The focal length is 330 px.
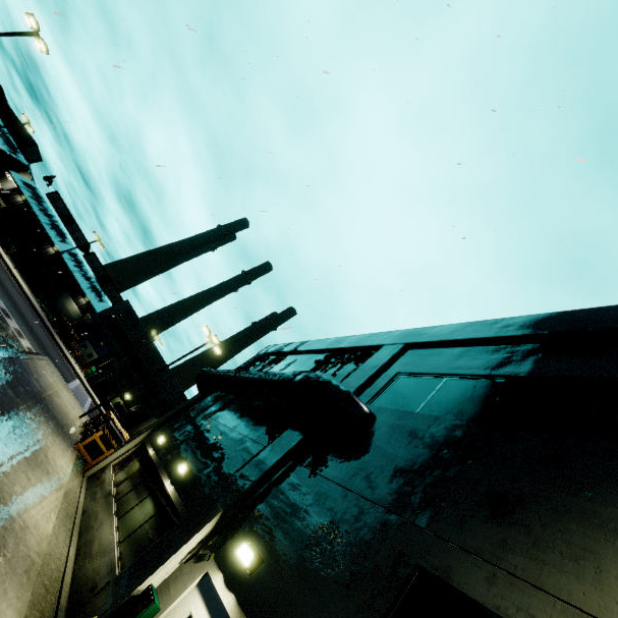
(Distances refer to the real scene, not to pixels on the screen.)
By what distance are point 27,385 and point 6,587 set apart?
36.2 feet

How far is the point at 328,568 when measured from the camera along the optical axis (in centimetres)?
466

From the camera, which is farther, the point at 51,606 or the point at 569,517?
the point at 51,606

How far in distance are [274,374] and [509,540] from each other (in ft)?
24.2

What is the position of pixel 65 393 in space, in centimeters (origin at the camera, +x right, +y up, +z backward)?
(-1595, -558, -2118)

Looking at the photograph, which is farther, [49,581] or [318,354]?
[318,354]

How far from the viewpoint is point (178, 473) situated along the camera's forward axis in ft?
32.9

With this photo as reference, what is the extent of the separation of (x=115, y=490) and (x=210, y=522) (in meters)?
7.33

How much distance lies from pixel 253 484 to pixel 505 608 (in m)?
5.10

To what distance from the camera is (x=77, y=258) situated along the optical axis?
5411 centimetres

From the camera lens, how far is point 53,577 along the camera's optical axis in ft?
23.0

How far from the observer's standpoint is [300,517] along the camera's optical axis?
19.2ft

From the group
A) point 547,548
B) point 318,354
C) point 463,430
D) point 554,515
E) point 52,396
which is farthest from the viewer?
point 52,396

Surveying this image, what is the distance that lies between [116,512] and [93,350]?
1842 inches

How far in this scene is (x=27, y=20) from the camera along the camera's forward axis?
22.2 m

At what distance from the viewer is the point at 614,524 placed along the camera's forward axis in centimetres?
354

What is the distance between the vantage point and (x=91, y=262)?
58.8 metres

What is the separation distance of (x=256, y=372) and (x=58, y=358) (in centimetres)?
2920

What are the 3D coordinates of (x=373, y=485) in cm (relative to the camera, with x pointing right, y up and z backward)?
(113, -309, -573)

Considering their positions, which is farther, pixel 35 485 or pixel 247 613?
pixel 35 485

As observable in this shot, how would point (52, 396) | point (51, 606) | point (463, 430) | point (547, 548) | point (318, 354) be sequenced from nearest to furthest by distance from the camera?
1. point (547, 548)
2. point (463, 430)
3. point (51, 606)
4. point (318, 354)
5. point (52, 396)

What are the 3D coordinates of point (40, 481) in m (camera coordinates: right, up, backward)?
(-7.43, -4.77, -8.92)

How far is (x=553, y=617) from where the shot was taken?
3.10 metres
